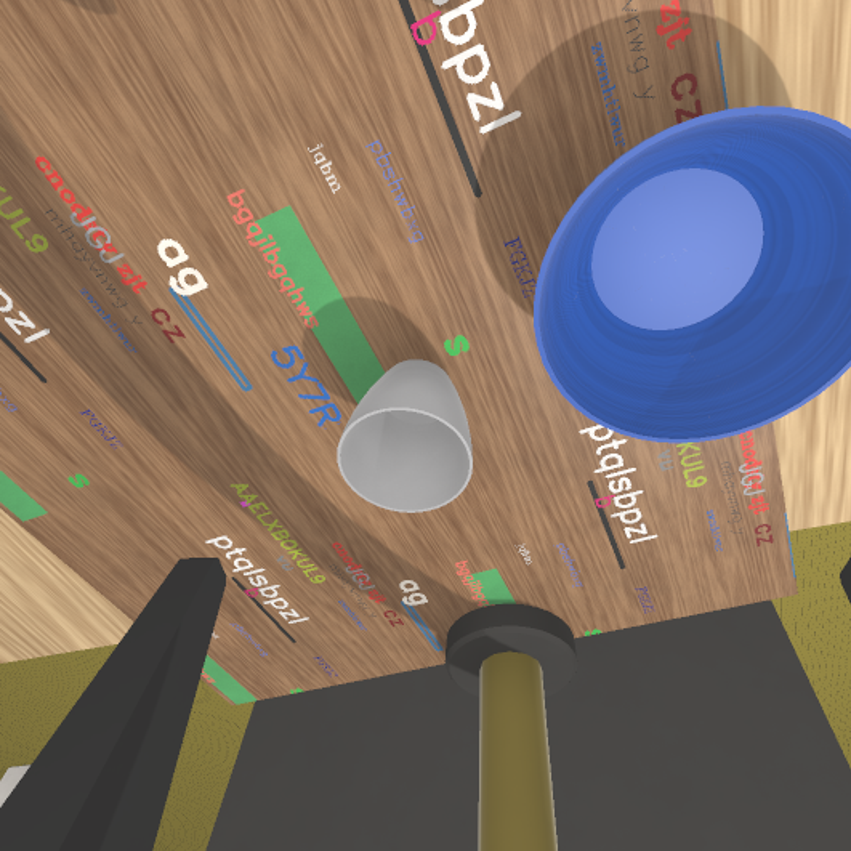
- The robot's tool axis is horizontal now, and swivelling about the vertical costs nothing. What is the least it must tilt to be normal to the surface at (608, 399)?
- 23 deg.
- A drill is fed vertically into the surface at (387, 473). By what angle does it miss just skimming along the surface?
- 8 deg.
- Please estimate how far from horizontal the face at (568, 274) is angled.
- 58 deg.
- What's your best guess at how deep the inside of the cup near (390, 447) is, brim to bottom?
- 0.052 m.
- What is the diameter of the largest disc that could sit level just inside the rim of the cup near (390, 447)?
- 0.055 m.
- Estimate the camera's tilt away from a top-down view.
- 37 deg.
